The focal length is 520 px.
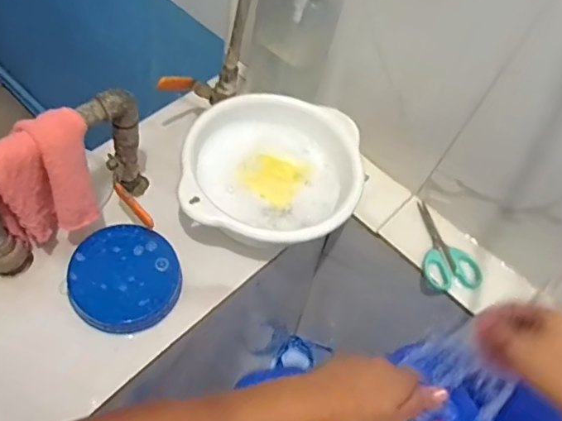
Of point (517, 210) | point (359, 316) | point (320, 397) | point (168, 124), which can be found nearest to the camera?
point (320, 397)

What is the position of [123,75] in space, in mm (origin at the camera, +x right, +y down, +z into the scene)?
(-426, -362, 1366)

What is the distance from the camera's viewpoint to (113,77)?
1412 mm

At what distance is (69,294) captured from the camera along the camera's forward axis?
1.732 feet

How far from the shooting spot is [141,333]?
1.762 ft

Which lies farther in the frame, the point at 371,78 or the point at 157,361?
the point at 371,78

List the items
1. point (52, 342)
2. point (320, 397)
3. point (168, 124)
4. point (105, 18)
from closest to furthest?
point (320, 397)
point (52, 342)
point (168, 124)
point (105, 18)

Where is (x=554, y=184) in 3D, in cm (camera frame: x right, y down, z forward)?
(27.1, -2.6, 56.9)

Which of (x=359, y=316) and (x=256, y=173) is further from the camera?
(x=359, y=316)

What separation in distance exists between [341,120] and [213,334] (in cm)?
30.6

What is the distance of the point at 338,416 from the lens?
0.42m

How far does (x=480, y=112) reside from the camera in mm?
578

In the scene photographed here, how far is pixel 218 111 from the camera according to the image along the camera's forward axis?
2.074 feet

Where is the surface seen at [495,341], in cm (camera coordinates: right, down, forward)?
(17.1, 10.7, 44.9)

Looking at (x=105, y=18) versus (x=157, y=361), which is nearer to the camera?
(x=157, y=361)

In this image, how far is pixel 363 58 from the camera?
2.115 ft

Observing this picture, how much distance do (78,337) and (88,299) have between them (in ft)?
0.13

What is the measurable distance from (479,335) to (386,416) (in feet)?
0.35

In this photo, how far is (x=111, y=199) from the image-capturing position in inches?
24.11

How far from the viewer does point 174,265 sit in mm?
562

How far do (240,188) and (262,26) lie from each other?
0.22 metres

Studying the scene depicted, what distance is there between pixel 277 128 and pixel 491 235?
0.934ft

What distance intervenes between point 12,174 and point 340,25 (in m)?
0.41
